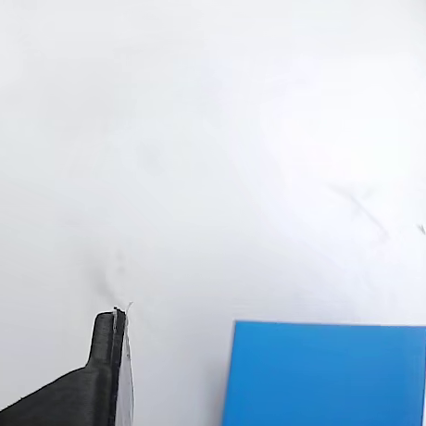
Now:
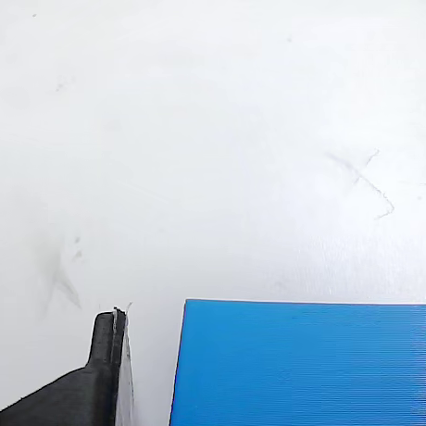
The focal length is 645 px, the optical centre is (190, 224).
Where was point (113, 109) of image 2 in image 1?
[150, 154]
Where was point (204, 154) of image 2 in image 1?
[231, 198]
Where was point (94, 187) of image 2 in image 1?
[137, 224]
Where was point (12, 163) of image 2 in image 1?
[61, 198]
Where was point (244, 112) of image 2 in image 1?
[265, 162]
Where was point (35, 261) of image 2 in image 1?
[87, 287]
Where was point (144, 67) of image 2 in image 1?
[176, 115]
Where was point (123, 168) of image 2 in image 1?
[162, 207]
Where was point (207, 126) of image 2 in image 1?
[233, 173]
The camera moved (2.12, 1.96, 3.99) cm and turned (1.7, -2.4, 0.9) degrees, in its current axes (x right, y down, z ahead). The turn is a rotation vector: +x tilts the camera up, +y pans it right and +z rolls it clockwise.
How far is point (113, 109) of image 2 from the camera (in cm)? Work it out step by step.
In image 1: (150, 154)
Lens distortion: small
Without the rotation = (150, 154) rotated by (-1.7, 2.4, -0.9) degrees = (176, 174)
Shift in y = 174 − 109 = 65 px
Pixels from centre = 174 − 224 = -50 px
Depth = (focal length × move down − pixels from centre × move ahead) ÷ shift = (645 × 1.96 − (-50) × 3.99) ÷ 65 = (1264.2 − (-199.5)) ÷ 65 = 1463.7 ÷ 65 = 22.5 cm
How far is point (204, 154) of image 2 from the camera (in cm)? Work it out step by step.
In image 1: (231, 198)
Lens distortion: small
Without the rotation = (231, 198) rotated by (-1.7, 2.4, -0.9) degrees = (258, 216)
Shift in y = 216 − 154 = 62 px
Pixels from centre = 216 − 224 = -8 px
Depth = (focal length × move down − pixels from centre × move ahead) ÷ shift = (645 × 1.96 − (-8) × 3.99) ÷ 62 = (1264.2 − (-31.92)) ÷ 62 = 1296.12 ÷ 62 = 20.9 cm
